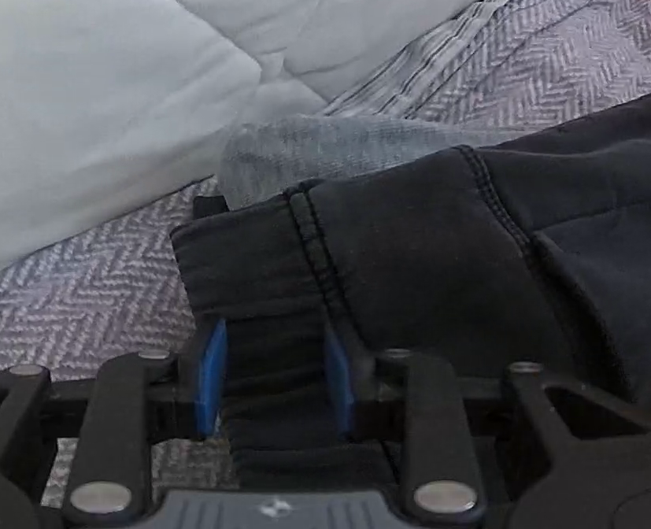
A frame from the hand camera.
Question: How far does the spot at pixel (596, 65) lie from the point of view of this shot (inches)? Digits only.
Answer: 13.6

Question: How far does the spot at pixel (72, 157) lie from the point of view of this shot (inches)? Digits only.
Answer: 8.9

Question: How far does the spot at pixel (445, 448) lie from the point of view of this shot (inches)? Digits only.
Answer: 3.0

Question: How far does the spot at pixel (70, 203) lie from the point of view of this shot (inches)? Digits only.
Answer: 9.5

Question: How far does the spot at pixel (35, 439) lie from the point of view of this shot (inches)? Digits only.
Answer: 3.2

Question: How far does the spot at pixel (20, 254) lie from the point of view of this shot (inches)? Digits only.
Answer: 9.5

